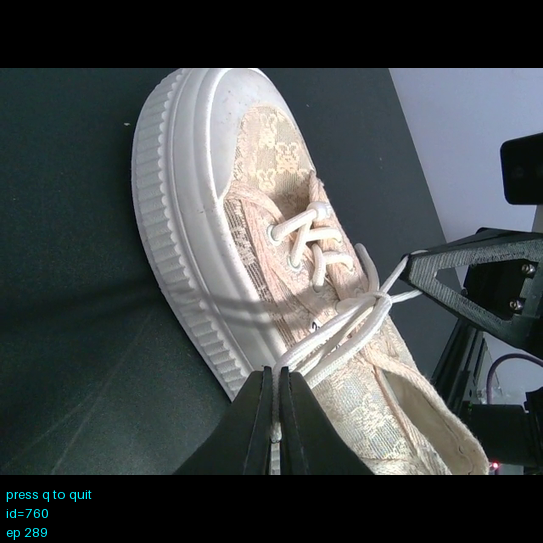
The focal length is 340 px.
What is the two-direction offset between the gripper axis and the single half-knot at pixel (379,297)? right by 4.4 cm / up by 0.2 cm
